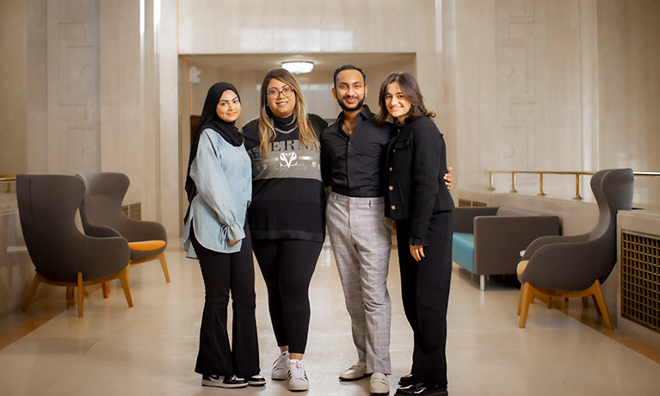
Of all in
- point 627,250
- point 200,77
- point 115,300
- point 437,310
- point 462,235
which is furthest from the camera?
point 200,77

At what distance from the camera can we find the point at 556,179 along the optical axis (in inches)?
361

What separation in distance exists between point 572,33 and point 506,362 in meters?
6.83

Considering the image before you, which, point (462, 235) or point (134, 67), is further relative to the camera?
point (134, 67)

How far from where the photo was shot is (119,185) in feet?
20.5

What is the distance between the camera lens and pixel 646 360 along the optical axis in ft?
11.6

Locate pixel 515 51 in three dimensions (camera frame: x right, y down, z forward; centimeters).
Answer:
(268, -212, 915)

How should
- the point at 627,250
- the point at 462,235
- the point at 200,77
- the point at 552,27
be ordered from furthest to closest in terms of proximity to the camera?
the point at 200,77 > the point at 552,27 > the point at 462,235 > the point at 627,250

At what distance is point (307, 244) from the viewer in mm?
3062

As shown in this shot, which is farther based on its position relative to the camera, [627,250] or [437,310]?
[627,250]

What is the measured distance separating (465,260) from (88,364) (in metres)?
3.59

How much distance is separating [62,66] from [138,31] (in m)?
1.20

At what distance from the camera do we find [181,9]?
34.7 feet

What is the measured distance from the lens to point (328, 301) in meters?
5.31

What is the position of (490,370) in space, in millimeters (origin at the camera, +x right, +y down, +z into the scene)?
(859, 926, 3402)

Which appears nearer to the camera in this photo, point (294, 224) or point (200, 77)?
point (294, 224)

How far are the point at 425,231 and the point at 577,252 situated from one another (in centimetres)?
196

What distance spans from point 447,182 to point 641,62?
24.2ft

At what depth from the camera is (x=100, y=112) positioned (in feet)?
30.8

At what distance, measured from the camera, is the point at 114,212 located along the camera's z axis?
242 inches

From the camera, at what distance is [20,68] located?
852cm

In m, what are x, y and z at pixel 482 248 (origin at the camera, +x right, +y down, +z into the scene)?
(1.35, 0.45, 5.64)

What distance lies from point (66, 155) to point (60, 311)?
5.05 metres
